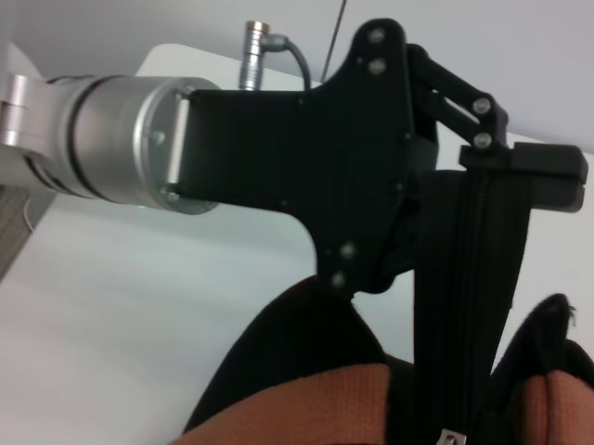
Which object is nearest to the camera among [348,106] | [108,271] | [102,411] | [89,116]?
[348,106]

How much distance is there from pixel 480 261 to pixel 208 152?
0.099 metres

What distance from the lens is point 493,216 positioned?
0.490 feet

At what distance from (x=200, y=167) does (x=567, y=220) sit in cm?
44.5

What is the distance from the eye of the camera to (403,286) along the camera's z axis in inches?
16.91

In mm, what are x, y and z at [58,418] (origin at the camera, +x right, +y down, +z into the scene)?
(-131, 104, 304)

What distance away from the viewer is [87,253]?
0.385 metres

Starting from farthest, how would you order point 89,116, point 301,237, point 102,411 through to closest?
point 301,237 → point 102,411 → point 89,116

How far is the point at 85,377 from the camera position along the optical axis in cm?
32.4

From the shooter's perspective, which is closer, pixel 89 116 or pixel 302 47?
pixel 89 116

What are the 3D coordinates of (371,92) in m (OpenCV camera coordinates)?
(0.020, -0.039, 0.166)

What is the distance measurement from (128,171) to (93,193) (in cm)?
2.6

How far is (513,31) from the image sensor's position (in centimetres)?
57.0

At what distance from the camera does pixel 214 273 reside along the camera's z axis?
0.398 m

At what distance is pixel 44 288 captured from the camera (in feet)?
1.179

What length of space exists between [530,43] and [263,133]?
1.597 ft

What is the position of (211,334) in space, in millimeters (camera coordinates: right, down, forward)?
(-59, 71, 362)

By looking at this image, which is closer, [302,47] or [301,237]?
[301,237]

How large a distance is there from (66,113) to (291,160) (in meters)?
0.085

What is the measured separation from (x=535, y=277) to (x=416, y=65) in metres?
0.355

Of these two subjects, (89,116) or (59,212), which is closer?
(89,116)

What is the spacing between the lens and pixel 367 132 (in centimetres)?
16.6

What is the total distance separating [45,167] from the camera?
206mm
